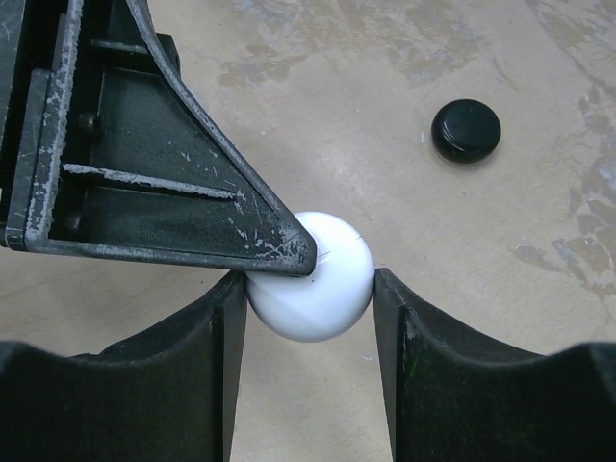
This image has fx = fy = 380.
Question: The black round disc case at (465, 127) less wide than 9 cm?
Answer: yep

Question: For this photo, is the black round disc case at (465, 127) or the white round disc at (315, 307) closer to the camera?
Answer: the white round disc

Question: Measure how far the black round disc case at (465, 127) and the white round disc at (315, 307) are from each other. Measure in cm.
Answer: around 20.2 cm

